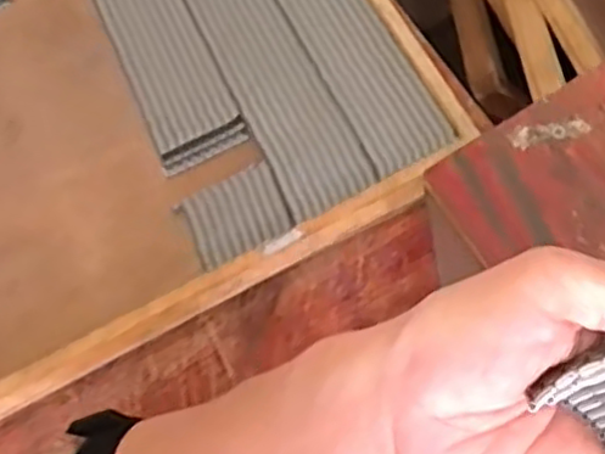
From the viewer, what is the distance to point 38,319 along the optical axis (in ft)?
1.991

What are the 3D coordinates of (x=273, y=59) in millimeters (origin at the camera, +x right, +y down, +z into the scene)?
(-23, -137, 672)

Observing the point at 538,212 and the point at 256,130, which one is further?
the point at 256,130

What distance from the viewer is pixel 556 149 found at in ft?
1.292

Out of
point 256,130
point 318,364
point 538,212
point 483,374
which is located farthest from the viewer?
point 256,130

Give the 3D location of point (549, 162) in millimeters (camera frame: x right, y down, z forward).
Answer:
(123, -32, 391)

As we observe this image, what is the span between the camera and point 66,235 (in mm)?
646

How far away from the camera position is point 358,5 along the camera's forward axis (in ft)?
2.183

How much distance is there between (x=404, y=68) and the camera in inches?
24.54

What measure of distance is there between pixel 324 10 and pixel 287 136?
0.409ft

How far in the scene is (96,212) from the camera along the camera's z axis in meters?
0.654

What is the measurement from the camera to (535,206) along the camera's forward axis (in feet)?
1.249

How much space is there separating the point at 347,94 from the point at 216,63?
0.375 feet

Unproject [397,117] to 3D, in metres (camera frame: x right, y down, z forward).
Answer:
(0.072, -0.084, 0.617)

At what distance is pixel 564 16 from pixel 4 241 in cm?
50.1

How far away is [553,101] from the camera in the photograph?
0.408 metres

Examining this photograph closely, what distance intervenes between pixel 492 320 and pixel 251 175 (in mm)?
414

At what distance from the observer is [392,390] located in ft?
0.790

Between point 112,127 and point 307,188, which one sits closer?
point 307,188

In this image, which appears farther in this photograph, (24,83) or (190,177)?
(24,83)

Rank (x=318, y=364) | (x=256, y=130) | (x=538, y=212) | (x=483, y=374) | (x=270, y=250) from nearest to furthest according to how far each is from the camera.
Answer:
(x=483, y=374)
(x=318, y=364)
(x=538, y=212)
(x=270, y=250)
(x=256, y=130)

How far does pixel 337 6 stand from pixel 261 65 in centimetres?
8.1

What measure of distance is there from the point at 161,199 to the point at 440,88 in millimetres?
227
